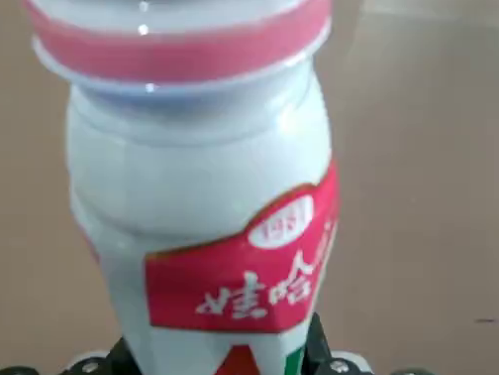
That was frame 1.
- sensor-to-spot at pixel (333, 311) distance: 21.0 centimeters.
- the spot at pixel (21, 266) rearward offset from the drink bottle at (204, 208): 18.0 centimeters.
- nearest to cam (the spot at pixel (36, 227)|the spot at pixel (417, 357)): The spot at pixel (417, 357).
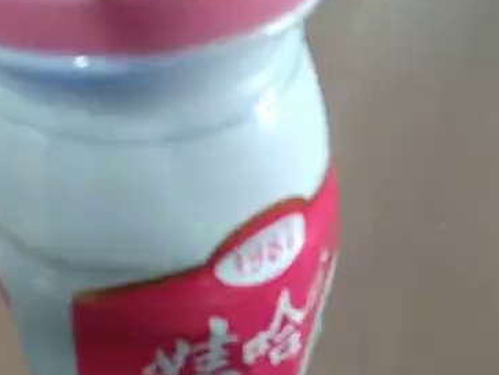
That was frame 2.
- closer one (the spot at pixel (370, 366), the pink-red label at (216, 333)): The pink-red label at (216, 333).
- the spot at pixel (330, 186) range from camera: 8.8 centimeters.
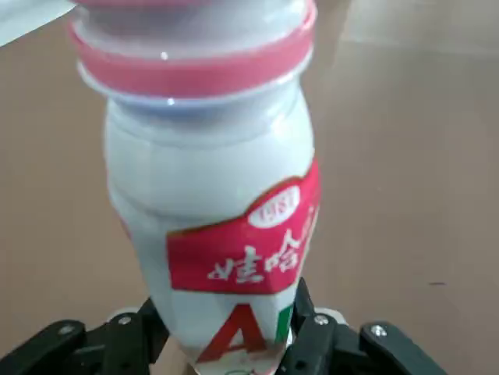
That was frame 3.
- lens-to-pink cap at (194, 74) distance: 4.6 centimeters.
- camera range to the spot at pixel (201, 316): 8.4 centimeters.
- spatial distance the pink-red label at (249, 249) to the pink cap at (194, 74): 3.6 centimeters.
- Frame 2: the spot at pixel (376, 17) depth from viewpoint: 41.3 centimeters.
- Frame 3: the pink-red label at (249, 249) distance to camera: 6.4 centimeters.
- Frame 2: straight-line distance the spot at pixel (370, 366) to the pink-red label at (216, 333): 16.8 centimeters.
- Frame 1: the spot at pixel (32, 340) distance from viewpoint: 20.5 centimeters.
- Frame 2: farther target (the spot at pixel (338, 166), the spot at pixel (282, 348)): The spot at pixel (338, 166).
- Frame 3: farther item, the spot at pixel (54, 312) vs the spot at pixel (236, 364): The spot at pixel (54, 312).
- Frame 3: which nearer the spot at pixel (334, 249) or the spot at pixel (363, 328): The spot at pixel (363, 328).
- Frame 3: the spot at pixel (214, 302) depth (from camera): 7.8 centimeters.
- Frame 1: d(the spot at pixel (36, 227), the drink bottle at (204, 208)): 24.4 centimeters.
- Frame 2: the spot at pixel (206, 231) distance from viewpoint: 5.8 centimeters.
